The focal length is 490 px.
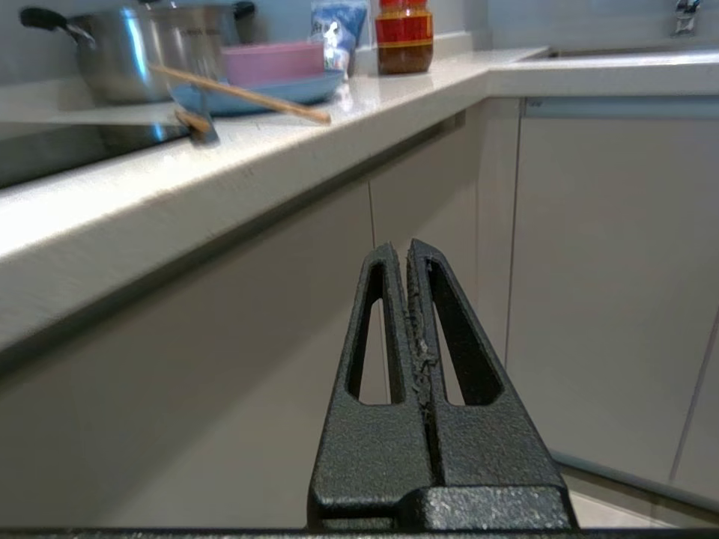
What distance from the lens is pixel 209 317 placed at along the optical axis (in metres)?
0.374

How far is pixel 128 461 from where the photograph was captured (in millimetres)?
332

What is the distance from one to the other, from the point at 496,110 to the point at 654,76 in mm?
219

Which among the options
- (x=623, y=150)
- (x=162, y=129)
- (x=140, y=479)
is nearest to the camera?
(x=140, y=479)

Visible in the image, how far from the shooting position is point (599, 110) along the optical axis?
0.699 meters

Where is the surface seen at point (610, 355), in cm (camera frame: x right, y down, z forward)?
(45.0, 15.6, 86.9)

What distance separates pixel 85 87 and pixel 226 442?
0.681m

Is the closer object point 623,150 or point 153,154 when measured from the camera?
point 153,154

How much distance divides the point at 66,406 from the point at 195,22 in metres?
0.613

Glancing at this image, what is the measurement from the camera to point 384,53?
0.755 metres

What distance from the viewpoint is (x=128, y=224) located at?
0.283m

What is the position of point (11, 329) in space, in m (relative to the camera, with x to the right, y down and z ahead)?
(-0.171, 0.029, 0.234)

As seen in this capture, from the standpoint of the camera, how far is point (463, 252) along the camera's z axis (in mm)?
830

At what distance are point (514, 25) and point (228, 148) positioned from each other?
3.666 feet

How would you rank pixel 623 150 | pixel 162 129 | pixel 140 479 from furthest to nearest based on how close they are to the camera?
pixel 623 150
pixel 162 129
pixel 140 479

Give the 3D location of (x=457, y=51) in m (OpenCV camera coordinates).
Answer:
(0.208, -0.470, 1.048)

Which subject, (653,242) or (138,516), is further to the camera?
(653,242)

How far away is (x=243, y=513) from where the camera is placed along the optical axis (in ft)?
1.464

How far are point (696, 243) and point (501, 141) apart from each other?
0.327 meters

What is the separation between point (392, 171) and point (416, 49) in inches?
10.86

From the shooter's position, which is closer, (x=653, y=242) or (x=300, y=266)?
(x=300, y=266)

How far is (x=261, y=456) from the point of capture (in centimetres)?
45.4

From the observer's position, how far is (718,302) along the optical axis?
2.426ft
